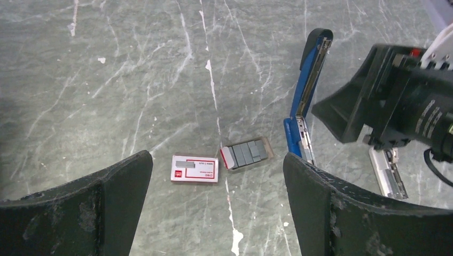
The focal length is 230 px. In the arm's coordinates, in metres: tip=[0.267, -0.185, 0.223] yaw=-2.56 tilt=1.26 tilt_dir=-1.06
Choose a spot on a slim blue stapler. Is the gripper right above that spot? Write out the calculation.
Slim blue stapler: pixel (320, 38)
Going straight down, the gripper lands at: (189, 190)
Error right in the picture ≈ 0.154 m
Error up in the picture ≈ 0.193 m
Picture right, in the arm's axes = (cos(yaw), sin(yaw)) = (cos(-2.56), sin(-2.56)) = (-0.836, -0.549)
Picture up, in the arm's axes = (-sin(yaw), cos(yaw)) = (0.549, -0.836)
Move = error right × picture right + error up × picture up = 0.154 × (-0.836, -0.549) + 0.193 × (0.549, -0.836) = (-0.023, -0.246) m
New position = tip + move = (0.267, -0.185) + (-0.023, -0.246) = (0.244, -0.431) m
Distance to move = √((-0.023)² + (-0.246)²) = 0.247 m
Lined up (within 0.02 m)? 0.247 ≥ 0.02, so no
